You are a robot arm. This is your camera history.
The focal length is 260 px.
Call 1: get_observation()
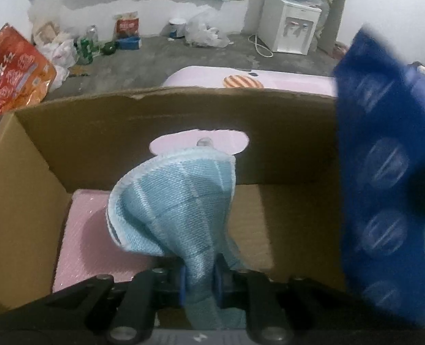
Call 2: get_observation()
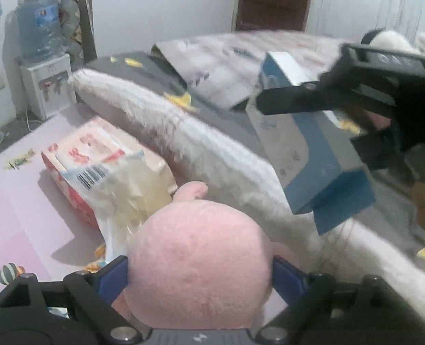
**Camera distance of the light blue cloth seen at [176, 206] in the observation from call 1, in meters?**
roughly 0.109m

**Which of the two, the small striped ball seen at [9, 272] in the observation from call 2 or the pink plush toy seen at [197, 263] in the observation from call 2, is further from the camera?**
the small striped ball

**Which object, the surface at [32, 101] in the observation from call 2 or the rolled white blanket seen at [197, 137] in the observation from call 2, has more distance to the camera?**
the surface at [32, 101] in the observation from call 2

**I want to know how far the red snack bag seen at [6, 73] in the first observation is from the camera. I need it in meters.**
roughly 0.810m

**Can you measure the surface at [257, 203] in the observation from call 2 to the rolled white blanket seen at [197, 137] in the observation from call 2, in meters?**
roughly 0.106m

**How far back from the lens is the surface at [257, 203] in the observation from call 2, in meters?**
roughly 0.263m

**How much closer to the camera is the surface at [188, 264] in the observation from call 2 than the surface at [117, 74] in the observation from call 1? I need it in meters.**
1.026m

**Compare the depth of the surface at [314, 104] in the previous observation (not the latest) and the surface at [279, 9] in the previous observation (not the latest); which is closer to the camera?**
the surface at [314, 104] in the previous observation (not the latest)

